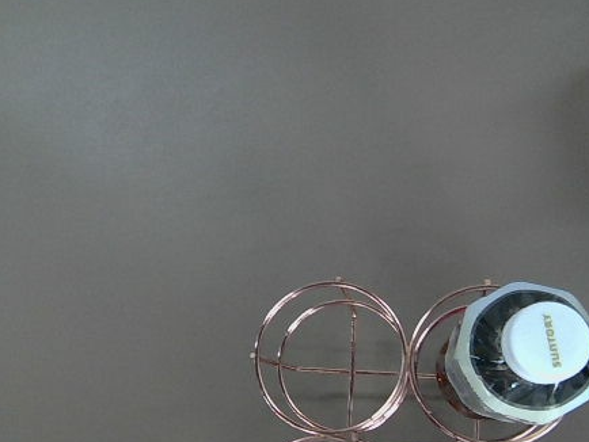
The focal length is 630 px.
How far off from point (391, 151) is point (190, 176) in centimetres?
17.8

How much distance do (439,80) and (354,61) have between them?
0.247 feet

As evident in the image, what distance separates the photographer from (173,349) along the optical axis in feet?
1.73

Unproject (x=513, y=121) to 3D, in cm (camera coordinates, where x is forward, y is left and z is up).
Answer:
(51.2, -17.6, 8.0)

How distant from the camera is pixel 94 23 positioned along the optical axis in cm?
63.8

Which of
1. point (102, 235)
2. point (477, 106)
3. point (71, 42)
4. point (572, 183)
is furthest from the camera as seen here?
point (71, 42)

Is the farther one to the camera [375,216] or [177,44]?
[177,44]

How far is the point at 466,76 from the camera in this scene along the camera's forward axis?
0.53 metres

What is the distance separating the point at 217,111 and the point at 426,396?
0.31 metres

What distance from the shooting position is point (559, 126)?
1.647 ft

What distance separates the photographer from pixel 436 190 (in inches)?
20.15

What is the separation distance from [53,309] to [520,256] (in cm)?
40.1

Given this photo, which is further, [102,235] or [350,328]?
[102,235]

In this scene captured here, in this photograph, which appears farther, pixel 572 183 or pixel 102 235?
pixel 102 235

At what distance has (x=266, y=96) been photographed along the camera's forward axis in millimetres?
571

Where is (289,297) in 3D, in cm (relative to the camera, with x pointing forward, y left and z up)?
(51.3, 0.4, -6.3)

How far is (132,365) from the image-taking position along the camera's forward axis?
53.3cm

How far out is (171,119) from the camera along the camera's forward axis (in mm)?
588

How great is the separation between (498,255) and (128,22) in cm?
41.2

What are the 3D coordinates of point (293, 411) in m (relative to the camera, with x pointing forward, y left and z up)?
(0.485, 0.001, -0.149)

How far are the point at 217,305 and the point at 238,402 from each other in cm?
8.2

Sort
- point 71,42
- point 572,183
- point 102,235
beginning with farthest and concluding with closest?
1. point 71,42
2. point 102,235
3. point 572,183

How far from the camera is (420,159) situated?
1.713 feet
